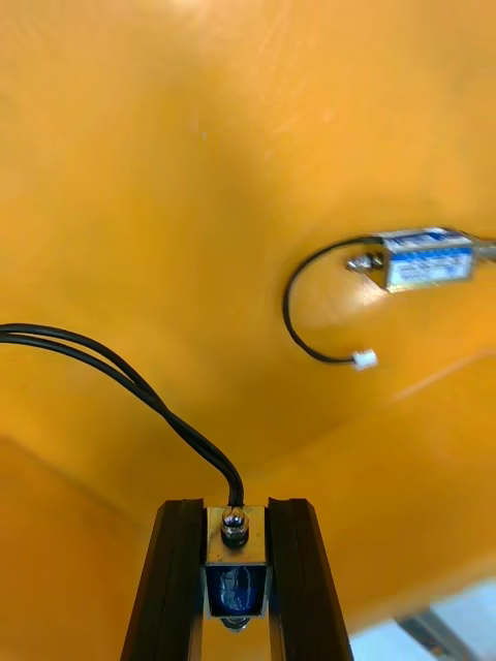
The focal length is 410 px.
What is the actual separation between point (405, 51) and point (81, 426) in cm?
16.7

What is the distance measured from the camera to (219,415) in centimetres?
16.7

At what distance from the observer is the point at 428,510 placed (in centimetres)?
13.7

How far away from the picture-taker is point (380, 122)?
0.115m

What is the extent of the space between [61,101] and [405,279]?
107 mm

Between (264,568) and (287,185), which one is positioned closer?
(264,568)

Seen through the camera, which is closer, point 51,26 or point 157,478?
point 51,26

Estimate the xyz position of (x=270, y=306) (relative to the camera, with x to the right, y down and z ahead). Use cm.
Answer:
(1.1, -0.5, 14.2)

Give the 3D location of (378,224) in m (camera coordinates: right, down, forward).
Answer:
(0.045, -0.031, 0.130)

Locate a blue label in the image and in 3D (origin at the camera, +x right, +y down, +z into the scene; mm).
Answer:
(425, 256), at (55, -19, 119)

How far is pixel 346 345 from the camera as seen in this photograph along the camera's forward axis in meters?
0.155

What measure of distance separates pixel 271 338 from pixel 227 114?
0.248 ft

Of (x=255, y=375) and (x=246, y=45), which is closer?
(x=246, y=45)

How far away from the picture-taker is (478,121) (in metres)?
0.117

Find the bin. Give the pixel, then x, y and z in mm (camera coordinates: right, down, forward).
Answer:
[206, 206], at (-10, -34, 122)

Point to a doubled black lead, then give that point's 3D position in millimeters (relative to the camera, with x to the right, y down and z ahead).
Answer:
(104, 355), at (-46, 12, 141)

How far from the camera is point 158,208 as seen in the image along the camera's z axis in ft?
0.395

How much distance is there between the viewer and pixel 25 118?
10.5 cm

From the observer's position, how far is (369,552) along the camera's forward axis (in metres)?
0.139

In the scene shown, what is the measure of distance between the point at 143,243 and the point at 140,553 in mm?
152
